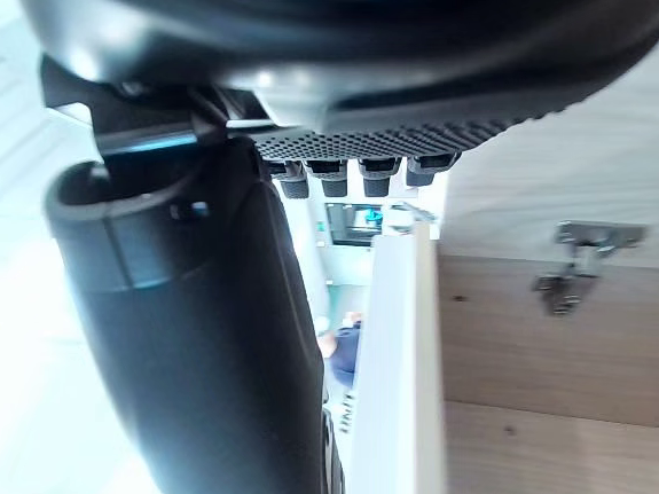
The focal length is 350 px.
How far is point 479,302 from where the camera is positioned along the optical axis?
272mm

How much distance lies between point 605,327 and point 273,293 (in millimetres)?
303

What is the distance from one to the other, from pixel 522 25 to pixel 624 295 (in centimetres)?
27.2

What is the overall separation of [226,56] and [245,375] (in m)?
0.051

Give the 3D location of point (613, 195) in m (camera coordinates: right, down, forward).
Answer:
(0.165, -0.030, 0.195)

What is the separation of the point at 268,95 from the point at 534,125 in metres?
0.179

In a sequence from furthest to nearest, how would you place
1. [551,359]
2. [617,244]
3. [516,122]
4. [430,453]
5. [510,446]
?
[510,446] → [551,359] → [617,244] → [430,453] → [516,122]

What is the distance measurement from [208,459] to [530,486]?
0.420 metres

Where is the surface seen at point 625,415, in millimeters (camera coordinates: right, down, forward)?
(321, 183, 364)

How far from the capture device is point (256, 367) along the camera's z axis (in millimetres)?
64

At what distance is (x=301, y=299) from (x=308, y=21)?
0.054m

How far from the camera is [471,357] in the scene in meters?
0.330

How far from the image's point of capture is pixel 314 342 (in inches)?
3.31

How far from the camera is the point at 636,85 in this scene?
0.161 m

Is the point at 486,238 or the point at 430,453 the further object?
the point at 486,238

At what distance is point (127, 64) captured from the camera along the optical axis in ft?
0.151

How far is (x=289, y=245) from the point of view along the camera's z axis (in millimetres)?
73

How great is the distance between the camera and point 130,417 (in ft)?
0.203

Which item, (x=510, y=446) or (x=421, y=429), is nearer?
(x=421, y=429)

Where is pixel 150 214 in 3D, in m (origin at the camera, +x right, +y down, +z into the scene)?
(-0.023, -0.004, 0.046)

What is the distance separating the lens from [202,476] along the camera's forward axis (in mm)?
70

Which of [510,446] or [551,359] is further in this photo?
[510,446]

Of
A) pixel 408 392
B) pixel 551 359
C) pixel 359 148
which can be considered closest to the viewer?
pixel 359 148
